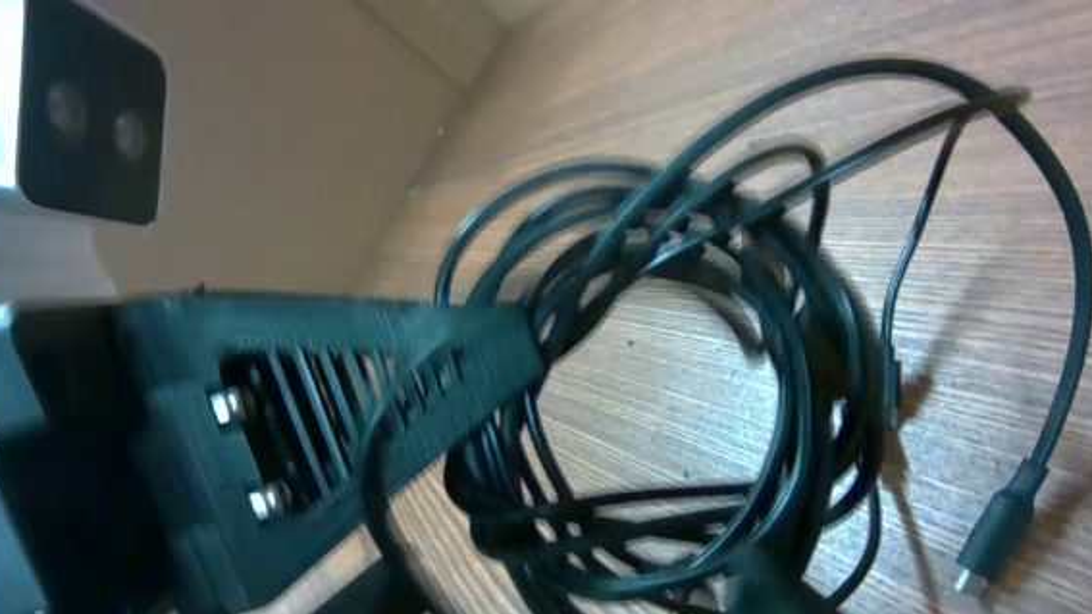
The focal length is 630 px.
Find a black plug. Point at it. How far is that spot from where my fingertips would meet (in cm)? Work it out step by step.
Where the fingertips would meet: pixel (581, 574), depth ≈ 9.5 cm
Black plug: pixel (998, 532), depth ≈ 17.0 cm
Ahead = object depth − fingertip depth = 17.0 − 9.5 = 7.5 cm
Right of the fingertips ≈ 11.4 cm
Down from the fingertips ≈ 1.6 cm
Distance = √(ahead² + right² + down²) = √(7.5² + 11.4² + 1.6²) = 13.7 cm
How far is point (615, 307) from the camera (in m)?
0.357
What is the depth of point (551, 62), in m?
0.656
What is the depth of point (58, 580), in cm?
10.0
